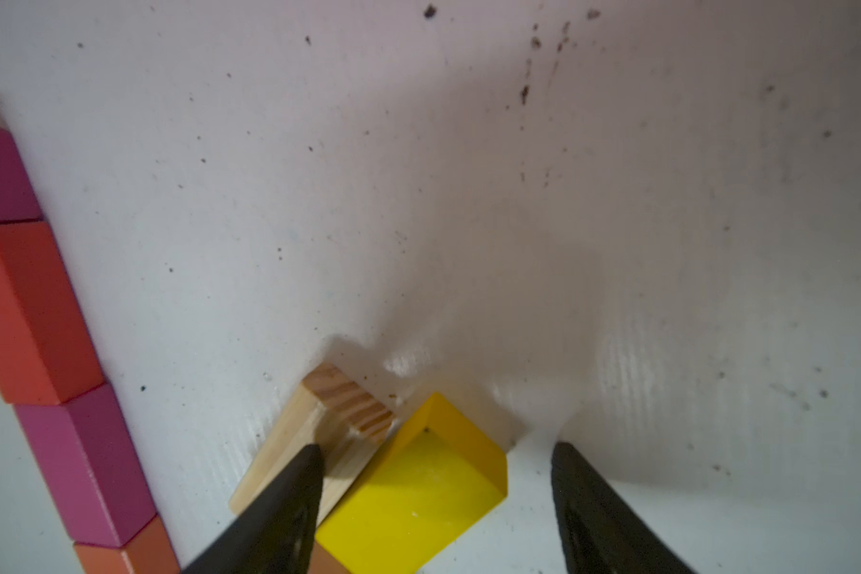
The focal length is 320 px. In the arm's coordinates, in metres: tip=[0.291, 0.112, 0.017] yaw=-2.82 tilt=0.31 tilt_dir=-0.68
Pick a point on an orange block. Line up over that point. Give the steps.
Orange block: pixel (147, 555)
Going straight down, the gripper lands at: (433, 466)
Offset right in the image ~ -0.125 m
Offset up in the image ~ -0.065 m
Image right, in the arm's axes = (cos(yaw), sin(yaw)) = (cos(-2.82), sin(-2.82)) = (-0.949, -0.316)
Image up, in the arm's axes = (-sin(yaw), cos(yaw)) = (0.316, -0.949)
Move = offset right * image right + offset up * image up = -0.125 * (-0.949, -0.316) + (-0.065) * (0.316, -0.949) = (0.098, 0.101) m
New position = tip + move = (0.291, 0.112) + (0.098, 0.101) = (0.389, 0.213) m
Length of the move = sqrt(0.098**2 + 0.101**2) = 0.141 m
Lined up to begin with (within 0.02 m)? 0.141 >= 0.02, so no
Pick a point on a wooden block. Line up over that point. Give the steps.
Wooden block: pixel (431, 483)
Going straight down, the gripper lands at: (433, 466)
Offset right in the image ~ 0.000 m
Offset up in the image ~ -0.003 m
Image right, in the arm's axes = (cos(yaw), sin(yaw)) = (cos(-2.82), sin(-2.82)) = (-0.949, -0.316)
Image up, in the arm's axes = (-sin(yaw), cos(yaw)) = (0.316, -0.949)
Move = offset right * image right + offset up * image up = 0.000 * (-0.949, -0.316) + (-0.003) * (0.316, -0.949) = (-0.001, 0.003) m
New position = tip + move = (0.291, 0.112) + (-0.001, 0.003) = (0.290, 0.115) m
Length of the move = sqrt((-0.001)**2 + 0.003**2) = 0.003 m
Lined up to begin with (within 0.02 m)? 0.003 < 0.02, so yes
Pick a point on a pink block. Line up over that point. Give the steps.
Pink block: pixel (77, 433)
Going straight down, the gripper lands at: (433, 466)
Offset right in the image ~ -0.132 m
Offset up in the image ~ -0.006 m (measured in the arm's xy plane; from this camera angle, the point appears above the landing spot)
Image right, in the arm's axes = (cos(yaw), sin(yaw)) = (cos(-2.82), sin(-2.82)) = (-0.949, -0.316)
Image up, in the arm's axes = (-sin(yaw), cos(yaw)) = (0.316, -0.949)
Move = offset right * image right + offset up * image up = -0.132 * (-0.949, -0.316) + (-0.006) * (0.316, -0.949) = (0.123, 0.047) m
New position = tip + move = (0.291, 0.112) + (0.123, 0.047) = (0.414, 0.159) m
Length of the move = sqrt(0.123**2 + 0.047**2) = 0.132 m
Lined up to begin with (within 0.02 m)? 0.132 >= 0.02, so no
